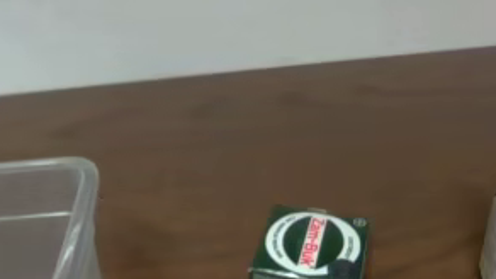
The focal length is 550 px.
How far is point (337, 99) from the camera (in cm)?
53.1
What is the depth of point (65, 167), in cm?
28.5
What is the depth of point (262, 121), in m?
0.508
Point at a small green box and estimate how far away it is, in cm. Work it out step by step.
Position in the image: (311, 252)
Endpoints: (259, 248), (362, 269)
Size in pixels = √((362 - 259)² + (269 - 248)²) = 105 px
Physical size ≈ 6.0 cm
Distance = focal length × physical size / size in pixels = 550 × 6.0 / 105 = 31.4 cm
